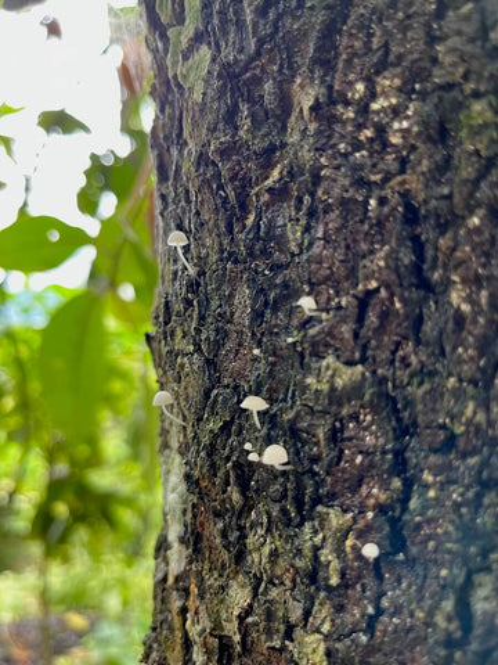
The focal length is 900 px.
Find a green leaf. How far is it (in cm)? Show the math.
Position in the image: (75, 366)
Edge pixels: (71, 441), (78, 295)
Span in the image = √((78 − 71)² + (441 − 295)²) = 146 px
Actual span ≈ 12.0 cm
Depth = focal length × actual span / span in the image = 900 × 12.0 / 146 = 74.0 cm
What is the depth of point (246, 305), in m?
0.44
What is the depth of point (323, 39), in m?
0.43
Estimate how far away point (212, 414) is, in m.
0.45
